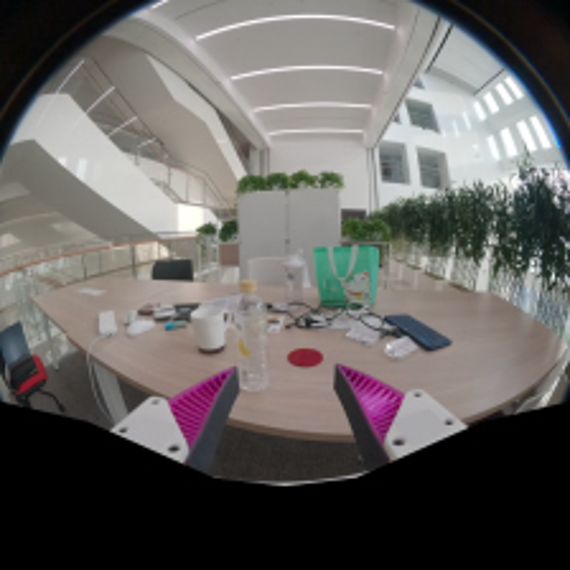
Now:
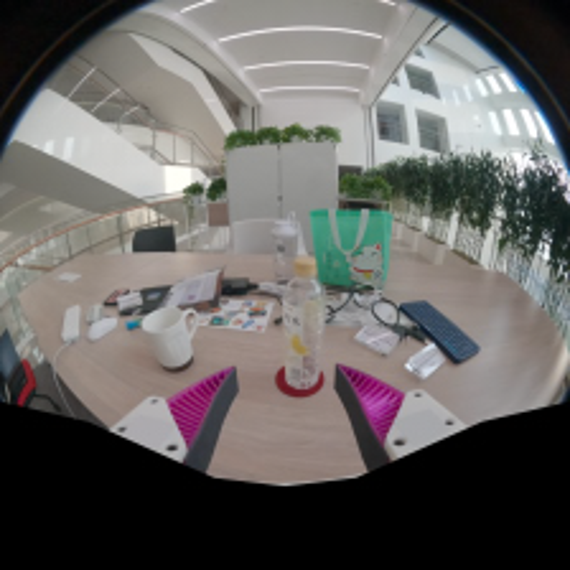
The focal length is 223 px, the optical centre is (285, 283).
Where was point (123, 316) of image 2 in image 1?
[159, 321]
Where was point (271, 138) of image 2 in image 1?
[279, 184]
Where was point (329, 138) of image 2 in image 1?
[333, 184]
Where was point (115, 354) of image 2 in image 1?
[155, 344]
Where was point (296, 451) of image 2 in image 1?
[303, 395]
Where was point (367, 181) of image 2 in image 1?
[368, 224]
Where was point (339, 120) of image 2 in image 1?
[343, 164]
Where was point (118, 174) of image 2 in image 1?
[134, 206]
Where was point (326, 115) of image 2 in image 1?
[331, 159]
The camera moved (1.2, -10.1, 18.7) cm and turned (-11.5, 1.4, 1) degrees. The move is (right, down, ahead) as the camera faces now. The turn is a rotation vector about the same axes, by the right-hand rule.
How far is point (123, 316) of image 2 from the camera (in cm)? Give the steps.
Same point in image 1: (159, 321)
Lens distortion: too large to triangulate
Depth ≈ 56.7 cm
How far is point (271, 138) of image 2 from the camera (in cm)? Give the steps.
Same point in image 1: (279, 184)
Lens distortion: too large to triangulate
Depth ≈ 271.2 cm
